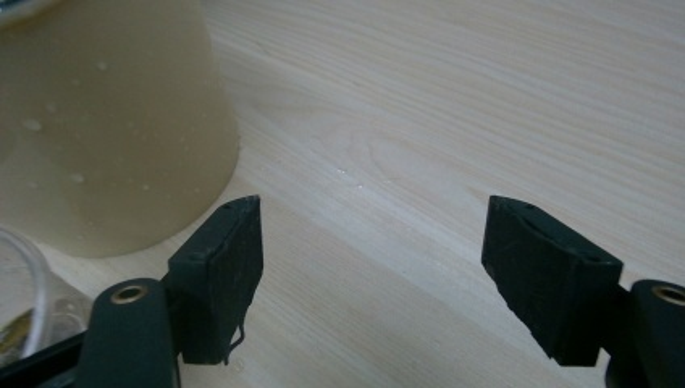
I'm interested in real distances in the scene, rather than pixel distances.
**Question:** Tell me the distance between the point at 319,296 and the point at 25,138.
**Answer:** approx. 130mm

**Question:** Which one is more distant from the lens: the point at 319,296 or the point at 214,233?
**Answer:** the point at 319,296

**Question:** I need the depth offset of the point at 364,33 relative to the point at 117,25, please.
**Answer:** approx. 183mm

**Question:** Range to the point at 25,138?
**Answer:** approx. 112mm

